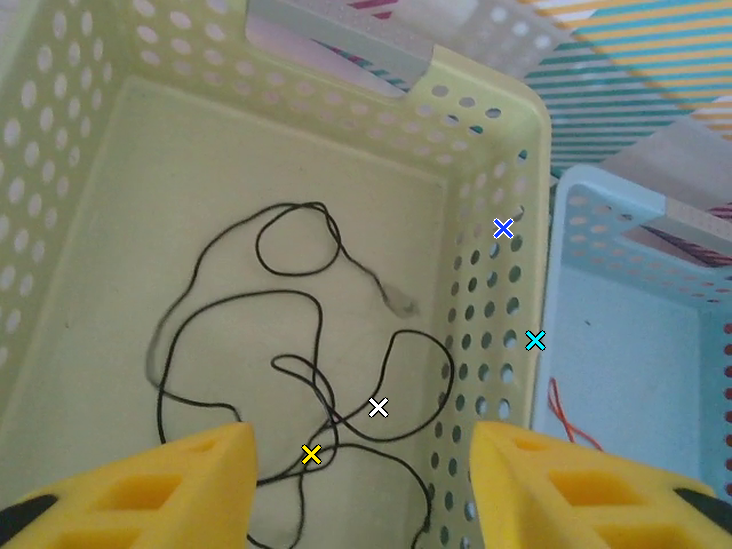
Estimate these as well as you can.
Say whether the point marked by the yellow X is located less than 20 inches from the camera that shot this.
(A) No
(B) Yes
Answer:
(B)
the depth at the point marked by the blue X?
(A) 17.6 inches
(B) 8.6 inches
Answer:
(B)
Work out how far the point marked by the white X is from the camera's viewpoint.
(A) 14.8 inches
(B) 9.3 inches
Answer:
(B)
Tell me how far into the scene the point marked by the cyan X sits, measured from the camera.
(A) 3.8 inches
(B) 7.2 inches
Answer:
(B)
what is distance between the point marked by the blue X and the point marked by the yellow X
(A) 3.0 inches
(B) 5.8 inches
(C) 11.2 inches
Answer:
(B)
